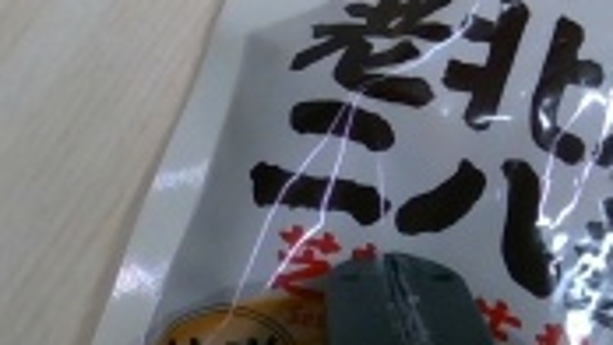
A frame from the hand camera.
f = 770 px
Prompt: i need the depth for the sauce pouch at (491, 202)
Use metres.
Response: 0.092m

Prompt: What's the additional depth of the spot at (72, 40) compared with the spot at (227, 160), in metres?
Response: 0.024m

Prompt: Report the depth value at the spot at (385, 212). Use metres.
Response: 0.092m

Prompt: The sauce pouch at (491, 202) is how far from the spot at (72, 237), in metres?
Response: 0.060m

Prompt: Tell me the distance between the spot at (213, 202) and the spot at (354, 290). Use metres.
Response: 0.021m

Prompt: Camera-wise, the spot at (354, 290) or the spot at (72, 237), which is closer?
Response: the spot at (354, 290)

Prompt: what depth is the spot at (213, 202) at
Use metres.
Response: 0.094m

